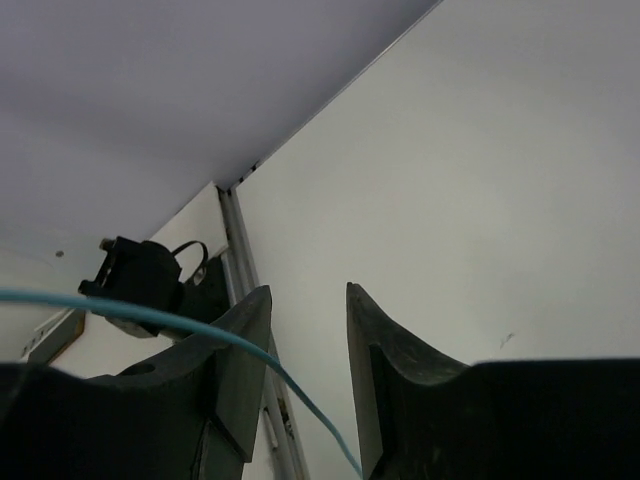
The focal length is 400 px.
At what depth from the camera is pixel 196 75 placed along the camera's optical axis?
0.577 meters

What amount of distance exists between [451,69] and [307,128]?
0.709 feet

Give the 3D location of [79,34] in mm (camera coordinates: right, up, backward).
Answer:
(-316, 271, -508)

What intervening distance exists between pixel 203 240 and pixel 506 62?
1.456ft

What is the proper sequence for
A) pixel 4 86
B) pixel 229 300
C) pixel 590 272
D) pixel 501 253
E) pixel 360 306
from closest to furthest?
pixel 360 306
pixel 590 272
pixel 501 253
pixel 229 300
pixel 4 86

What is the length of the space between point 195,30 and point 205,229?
0.916 feet

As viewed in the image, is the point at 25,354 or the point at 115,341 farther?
the point at 25,354

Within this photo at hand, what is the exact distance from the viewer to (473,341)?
281mm

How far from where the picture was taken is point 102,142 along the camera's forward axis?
1.960ft

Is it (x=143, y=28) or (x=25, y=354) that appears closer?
(x=143, y=28)

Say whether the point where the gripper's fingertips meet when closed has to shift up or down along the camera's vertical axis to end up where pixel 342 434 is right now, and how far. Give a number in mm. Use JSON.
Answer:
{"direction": "down", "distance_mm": 131}

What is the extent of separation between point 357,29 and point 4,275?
21.56 inches

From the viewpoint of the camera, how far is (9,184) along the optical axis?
0.597 meters

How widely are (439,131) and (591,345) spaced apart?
250 millimetres

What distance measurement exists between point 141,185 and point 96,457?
0.687 meters

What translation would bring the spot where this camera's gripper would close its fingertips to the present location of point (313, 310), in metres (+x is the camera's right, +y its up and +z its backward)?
(-0.003, -0.048, -0.243)

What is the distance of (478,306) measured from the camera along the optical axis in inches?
11.49

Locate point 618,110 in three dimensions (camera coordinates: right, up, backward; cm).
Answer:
(22.8, 10.2, -30.0)

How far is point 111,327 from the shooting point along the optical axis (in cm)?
65.8

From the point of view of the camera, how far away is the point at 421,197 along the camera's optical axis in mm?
379

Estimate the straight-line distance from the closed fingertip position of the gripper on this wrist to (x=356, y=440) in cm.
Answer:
20.1

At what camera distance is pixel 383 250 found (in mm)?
375

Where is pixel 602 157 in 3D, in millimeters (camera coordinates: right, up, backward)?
(208, 63, -289)

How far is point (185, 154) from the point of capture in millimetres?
645

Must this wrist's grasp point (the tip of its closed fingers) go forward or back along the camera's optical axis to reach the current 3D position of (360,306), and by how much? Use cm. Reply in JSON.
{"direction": "back", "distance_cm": 3.2}

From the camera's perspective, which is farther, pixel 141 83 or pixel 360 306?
pixel 141 83

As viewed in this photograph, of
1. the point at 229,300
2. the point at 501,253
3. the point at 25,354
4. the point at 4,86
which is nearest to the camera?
the point at 501,253
